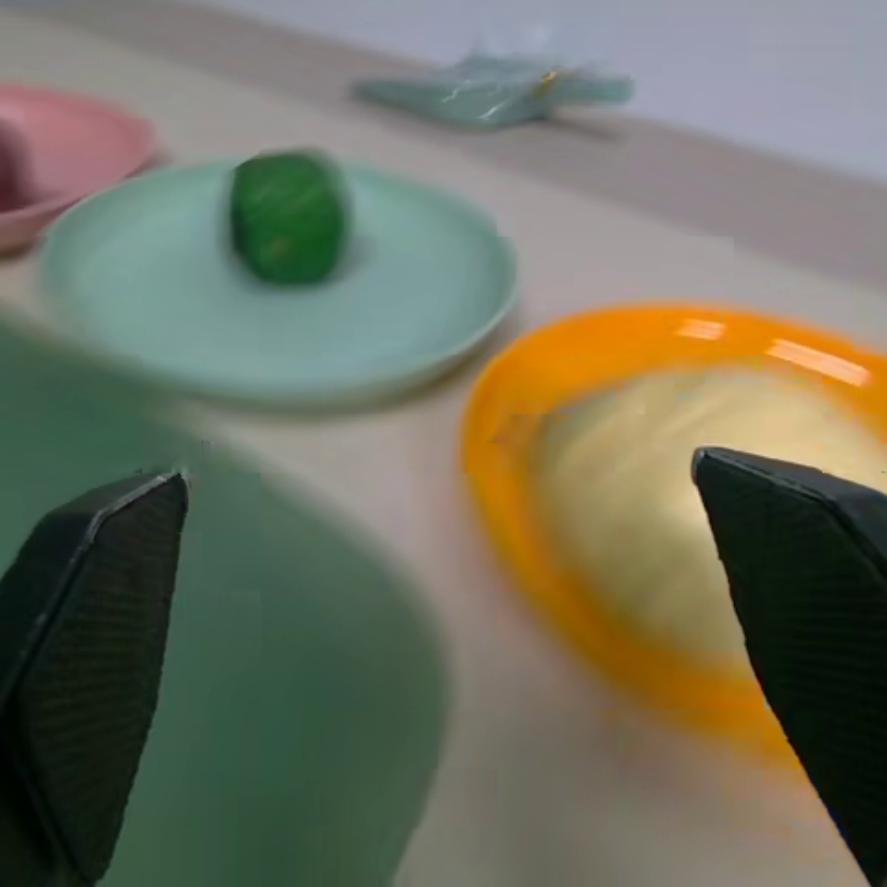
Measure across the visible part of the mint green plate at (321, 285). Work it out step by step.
Physical size ≈ 18.4 cm
Edges: (40, 276), (513, 292)
Apparent size = sqrt((513 - 40)^2 + (292 - 276)^2) = 473 px
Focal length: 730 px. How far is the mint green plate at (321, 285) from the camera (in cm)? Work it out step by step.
Depth = focal length * physical size / apparent size = 730 * 18.4 / 473 = 28.4 cm
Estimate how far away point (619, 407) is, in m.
0.19
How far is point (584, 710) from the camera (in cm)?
17.3
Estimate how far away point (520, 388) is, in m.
0.25
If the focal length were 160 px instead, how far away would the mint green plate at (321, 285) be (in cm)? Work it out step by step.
Depth = focal length * physical size / apparent size = 160 * 18.4 / 473 = 6.2 cm
